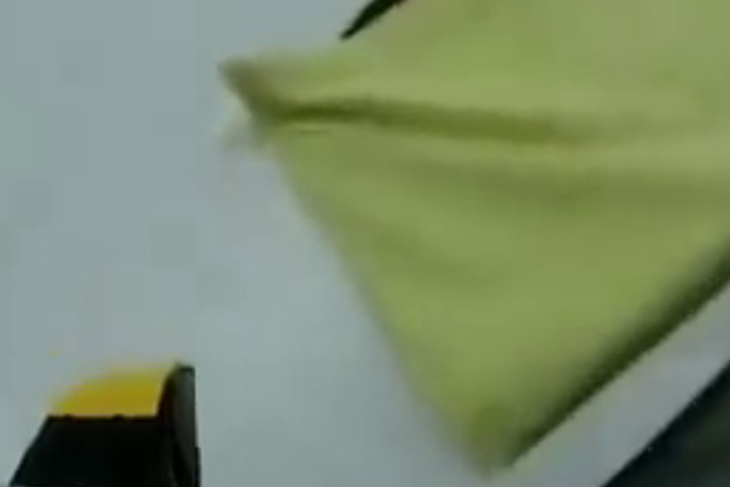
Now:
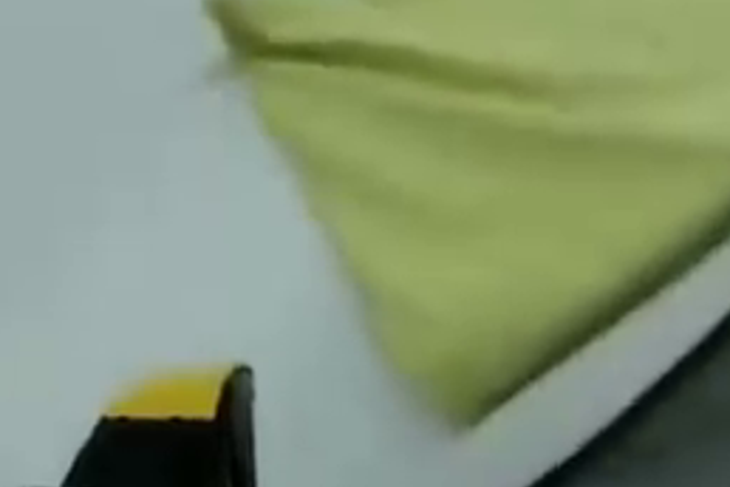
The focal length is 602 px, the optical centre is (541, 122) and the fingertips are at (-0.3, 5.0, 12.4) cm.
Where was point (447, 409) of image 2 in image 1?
[478, 452]
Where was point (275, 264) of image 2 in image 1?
[307, 323]
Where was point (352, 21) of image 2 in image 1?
[369, 79]
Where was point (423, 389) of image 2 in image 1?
[456, 434]
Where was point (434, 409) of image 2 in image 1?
[466, 451]
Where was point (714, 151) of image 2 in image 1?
out of view
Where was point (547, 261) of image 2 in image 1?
[573, 302]
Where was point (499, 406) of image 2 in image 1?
[533, 445]
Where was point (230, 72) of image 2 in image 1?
[252, 138]
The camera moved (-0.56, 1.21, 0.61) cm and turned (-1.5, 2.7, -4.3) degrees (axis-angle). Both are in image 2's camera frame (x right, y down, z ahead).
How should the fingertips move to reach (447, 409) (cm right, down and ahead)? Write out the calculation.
Match in image 1: (478, 452)
Lens distortion: too large to triangulate
Depth by eye ≈ 18.2 cm
Right of the camera ≈ -3.1 cm
Down from the camera ≈ 9.6 cm
From the fingertips = (right, down, depth) - fingertips = (-3.1, 9.6, 18.2) - (-0.3, 5.0, 12.4) = (-2.8, 4.6, 5.8) cm
If I closed now, would that point be between the fingertips? no
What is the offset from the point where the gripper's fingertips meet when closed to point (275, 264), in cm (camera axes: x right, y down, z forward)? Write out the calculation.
Match in image 1: (307, 323)
Lens distortion: too large to triangulate
Depth by eye ≈ 19.7 cm
Right of the camera ≈ -9.5 cm
Down from the camera ≈ 5.1 cm
From the fingertips = (right, down, depth) - fingertips = (-9.5, 5.1, 19.7) - (-0.3, 5.0, 12.4) = (-9.2, 0.1, 7.3) cm
If I closed now, would that point be between the fingertips? no
